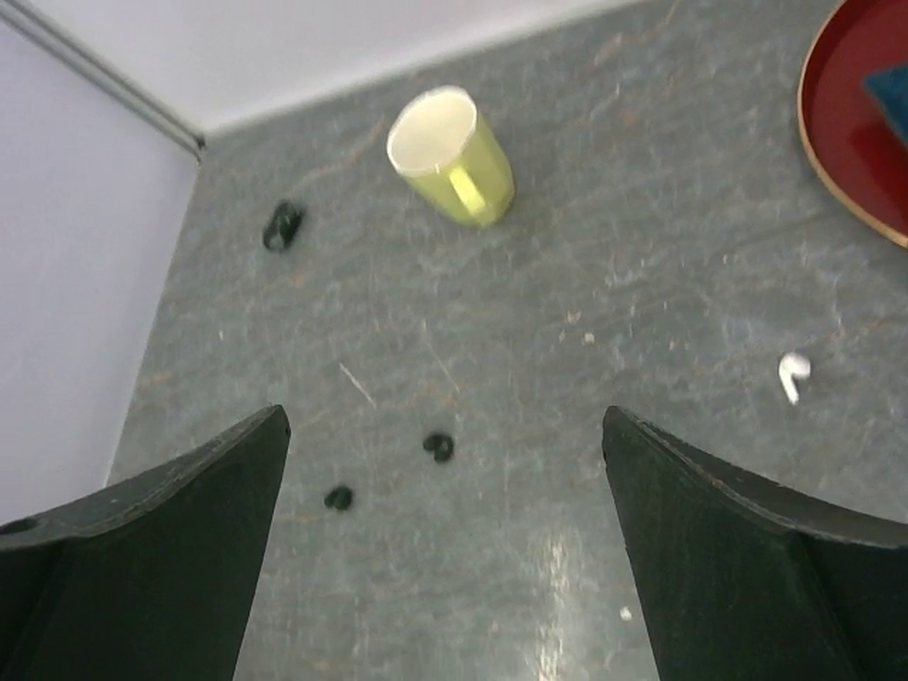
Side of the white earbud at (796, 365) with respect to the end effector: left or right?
right

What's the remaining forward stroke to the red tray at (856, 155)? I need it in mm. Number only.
273

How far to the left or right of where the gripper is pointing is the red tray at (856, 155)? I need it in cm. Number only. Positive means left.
-29.3

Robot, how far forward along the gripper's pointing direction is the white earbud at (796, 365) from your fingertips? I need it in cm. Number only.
14.4

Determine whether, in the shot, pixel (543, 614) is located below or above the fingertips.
below

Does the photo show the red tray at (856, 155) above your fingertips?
yes

